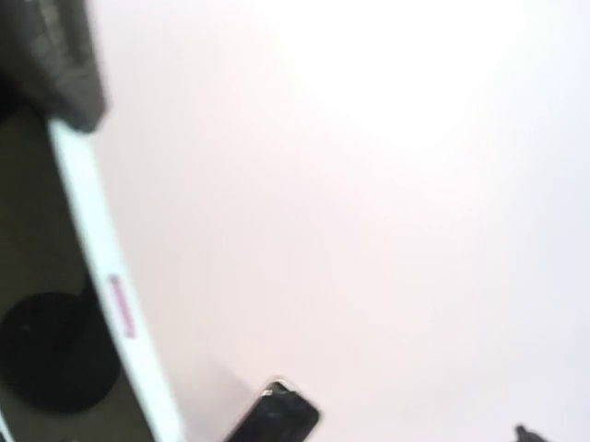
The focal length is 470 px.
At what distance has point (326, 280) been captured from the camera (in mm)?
606

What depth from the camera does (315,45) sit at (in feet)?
1.94

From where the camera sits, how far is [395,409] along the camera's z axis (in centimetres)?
61.4

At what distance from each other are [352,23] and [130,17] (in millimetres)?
300

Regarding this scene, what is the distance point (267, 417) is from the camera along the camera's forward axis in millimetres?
460

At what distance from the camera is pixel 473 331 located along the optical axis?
60.5cm

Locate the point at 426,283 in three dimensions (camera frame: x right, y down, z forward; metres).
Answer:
(0.179, 0.082, 0.604)

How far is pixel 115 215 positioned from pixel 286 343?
0.28 metres

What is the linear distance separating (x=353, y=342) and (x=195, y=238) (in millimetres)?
249

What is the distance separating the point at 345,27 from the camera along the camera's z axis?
58.7 cm

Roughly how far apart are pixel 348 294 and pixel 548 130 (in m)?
0.35

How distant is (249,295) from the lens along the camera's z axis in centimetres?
60.9

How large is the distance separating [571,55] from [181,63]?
0.54 metres

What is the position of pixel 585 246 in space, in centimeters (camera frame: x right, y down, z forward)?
(41.5, 3.5, 59.5)

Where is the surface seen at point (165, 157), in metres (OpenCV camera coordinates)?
(-0.164, -0.083, 0.602)

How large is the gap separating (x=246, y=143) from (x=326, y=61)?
0.15 meters

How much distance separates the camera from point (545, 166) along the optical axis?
23.26 inches

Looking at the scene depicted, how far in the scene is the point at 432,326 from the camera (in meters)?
0.61
